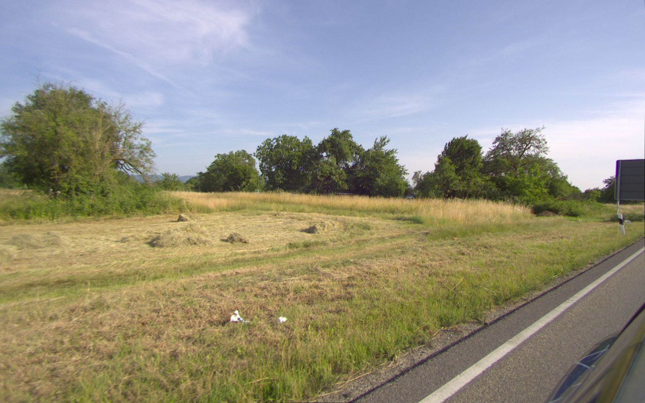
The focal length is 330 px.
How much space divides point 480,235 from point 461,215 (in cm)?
417

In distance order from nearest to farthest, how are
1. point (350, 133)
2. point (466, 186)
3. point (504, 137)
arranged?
1. point (466, 186)
2. point (504, 137)
3. point (350, 133)

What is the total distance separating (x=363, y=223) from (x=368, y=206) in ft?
32.6

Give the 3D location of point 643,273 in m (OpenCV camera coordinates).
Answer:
(6.63, 1.50, 6.79)

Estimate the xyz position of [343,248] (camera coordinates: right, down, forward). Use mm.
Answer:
(884, 1693, 11671)

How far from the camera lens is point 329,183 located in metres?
48.0

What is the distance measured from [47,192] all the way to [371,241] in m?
19.1

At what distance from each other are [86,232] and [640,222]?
31.9 m

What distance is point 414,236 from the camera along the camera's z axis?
44.3ft

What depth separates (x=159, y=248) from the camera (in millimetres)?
10672

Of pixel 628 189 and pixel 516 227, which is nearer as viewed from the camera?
pixel 516 227

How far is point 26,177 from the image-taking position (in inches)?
1140

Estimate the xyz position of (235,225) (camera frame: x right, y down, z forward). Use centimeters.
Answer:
(-412, 135, 1660)

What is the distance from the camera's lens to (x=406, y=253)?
10.1 meters

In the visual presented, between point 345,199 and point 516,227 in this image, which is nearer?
point 516,227

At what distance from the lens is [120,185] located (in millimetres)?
21663

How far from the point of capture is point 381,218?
803 inches

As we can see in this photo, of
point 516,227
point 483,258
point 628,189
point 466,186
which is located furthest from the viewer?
point 466,186

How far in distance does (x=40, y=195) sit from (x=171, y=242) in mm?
14069

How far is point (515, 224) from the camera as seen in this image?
717 inches

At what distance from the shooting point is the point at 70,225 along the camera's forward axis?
1600 centimetres

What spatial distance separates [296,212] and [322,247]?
12.2 metres

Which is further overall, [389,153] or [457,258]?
[389,153]
